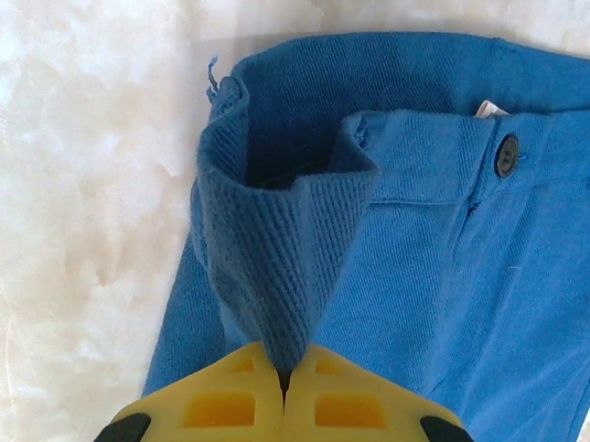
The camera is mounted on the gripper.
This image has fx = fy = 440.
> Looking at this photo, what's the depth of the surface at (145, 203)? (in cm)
15.4
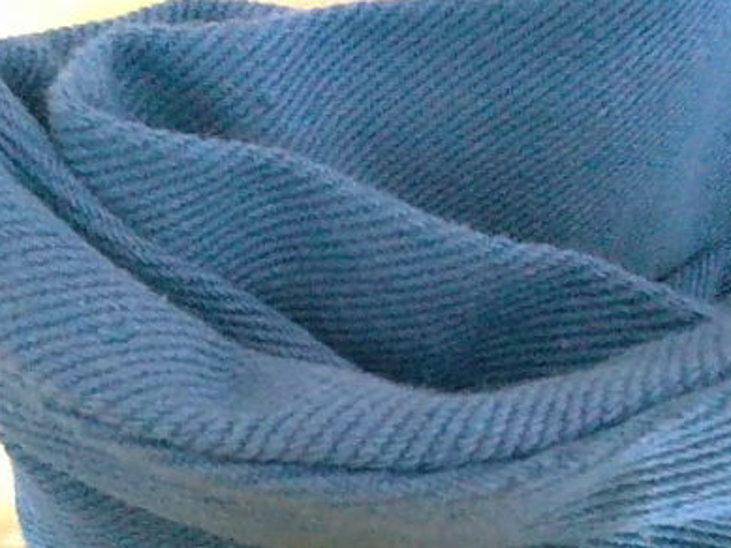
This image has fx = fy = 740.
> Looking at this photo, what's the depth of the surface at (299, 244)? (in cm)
8.1
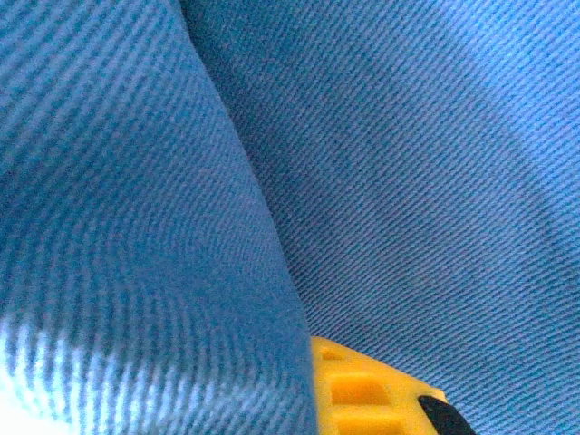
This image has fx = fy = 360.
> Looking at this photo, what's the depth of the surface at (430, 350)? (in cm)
10.6
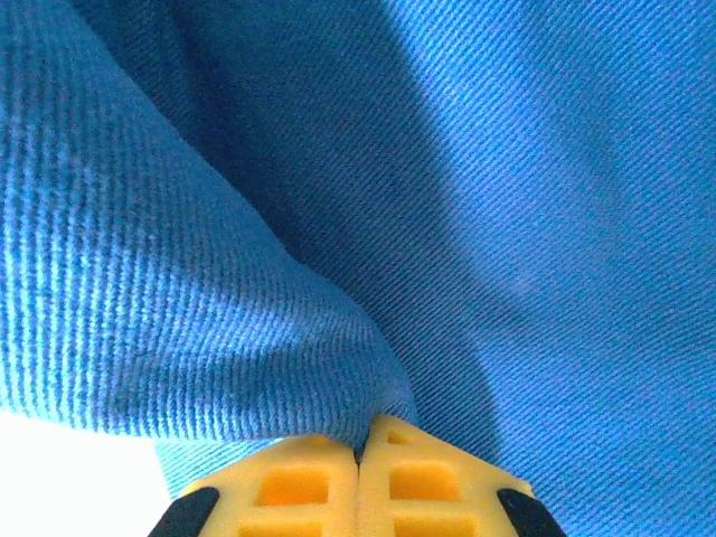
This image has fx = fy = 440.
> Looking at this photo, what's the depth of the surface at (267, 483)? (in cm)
6.8
